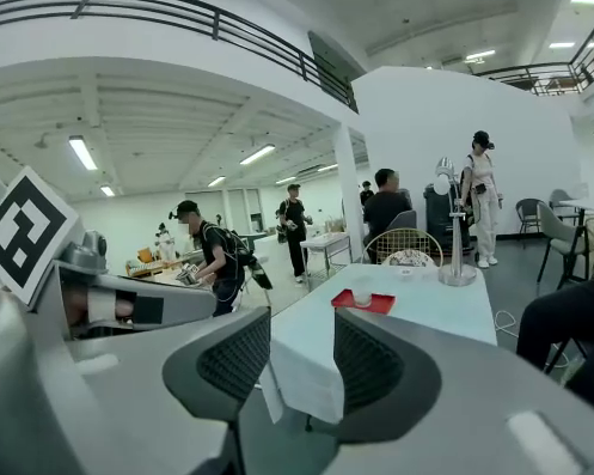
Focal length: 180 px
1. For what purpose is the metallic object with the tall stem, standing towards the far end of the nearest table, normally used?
It is a lamp, which is normally used to provide light.
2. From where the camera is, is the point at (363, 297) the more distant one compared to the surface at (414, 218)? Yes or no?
No
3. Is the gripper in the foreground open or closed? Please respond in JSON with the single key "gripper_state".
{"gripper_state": "open"}
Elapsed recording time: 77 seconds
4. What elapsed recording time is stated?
77 seconds
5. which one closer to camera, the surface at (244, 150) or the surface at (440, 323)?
The surface at (440, 323)
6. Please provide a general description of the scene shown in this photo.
The photo shows a large, white-walled indoor space with ceiling lights and a railed upper level. Several people, some wearing caps and carrying equipment, are standing or seated among tables and chairs. In the foreground, a gripper faces a pale table that holds a lamp and a small red tray.
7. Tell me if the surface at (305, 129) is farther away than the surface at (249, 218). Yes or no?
No
